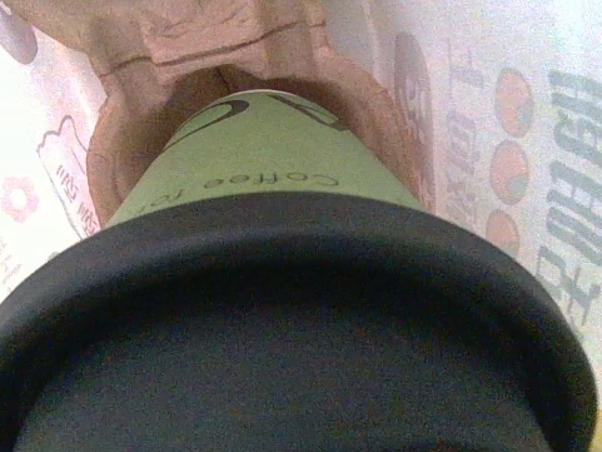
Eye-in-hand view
Operator: What distance separates the brown pulp cup carrier seen at (188, 28) from the takeout coffee seen at (250, 172) in centimetres?
Robot: 8.7
Operator: quick q: pixel (150, 14) farther from cam than the black lid seen at (275, 341)?
Robot: Yes
Operator: Report the depth value at the takeout coffee seen at (250, 172). [centimetres]
Robot: 7.8
Operator: Which sits further from the lens, pixel (428, 296) or the brown pulp cup carrier seen at (188, 28)?
Robot: brown pulp cup carrier seen at (188, 28)
Operator: what is distance of pixel (382, 203) to the camera
[centimetres]
Robot: 6.5
Operator: Guess how far pixel (124, 51) is from the lens. [centimetres]
Robot: 14.6
Operator: Estimate how far from the lens pixel (118, 142) is. [centimetres]
Robot: 16.0
Operator: Pixel (294, 277) — depth in centimetres?
Robot: 6.1
